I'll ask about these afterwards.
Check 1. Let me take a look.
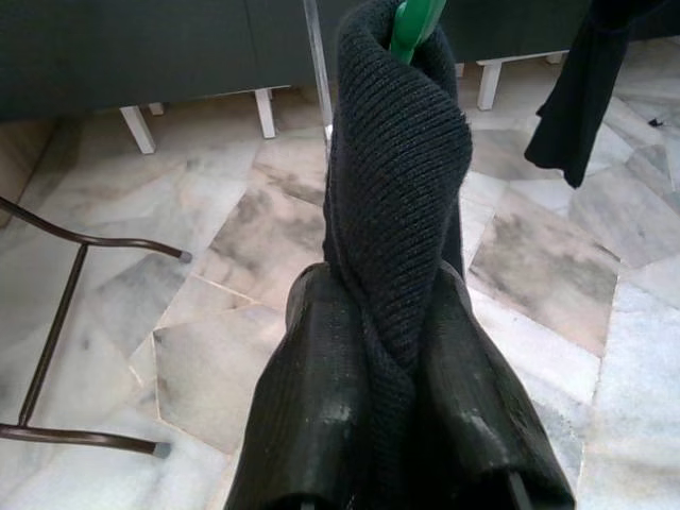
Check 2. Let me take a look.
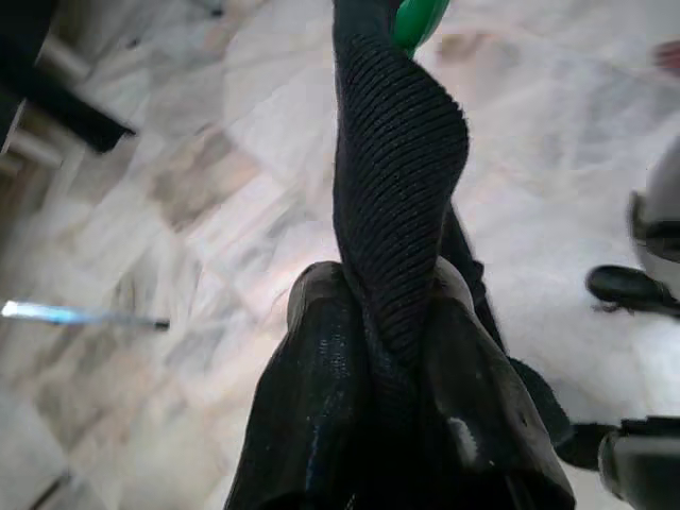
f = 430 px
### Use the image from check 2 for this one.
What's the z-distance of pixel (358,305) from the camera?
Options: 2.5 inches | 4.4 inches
2.5 inches

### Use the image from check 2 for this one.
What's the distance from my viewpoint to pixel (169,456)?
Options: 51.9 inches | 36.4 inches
36.4 inches

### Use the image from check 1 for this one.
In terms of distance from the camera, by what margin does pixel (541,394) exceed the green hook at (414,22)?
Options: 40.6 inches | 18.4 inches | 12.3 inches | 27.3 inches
27.3 inches

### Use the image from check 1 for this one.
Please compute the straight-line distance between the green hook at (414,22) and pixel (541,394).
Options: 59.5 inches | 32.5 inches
32.5 inches

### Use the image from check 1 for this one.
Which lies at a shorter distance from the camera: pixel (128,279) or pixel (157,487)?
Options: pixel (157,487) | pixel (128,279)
pixel (157,487)

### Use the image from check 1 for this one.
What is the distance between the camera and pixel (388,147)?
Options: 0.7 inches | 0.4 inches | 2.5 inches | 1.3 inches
2.5 inches

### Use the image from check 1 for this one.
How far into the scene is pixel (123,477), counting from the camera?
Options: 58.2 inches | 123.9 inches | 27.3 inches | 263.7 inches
27.3 inches

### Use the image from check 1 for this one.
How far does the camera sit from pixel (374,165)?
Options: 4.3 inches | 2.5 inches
2.5 inches

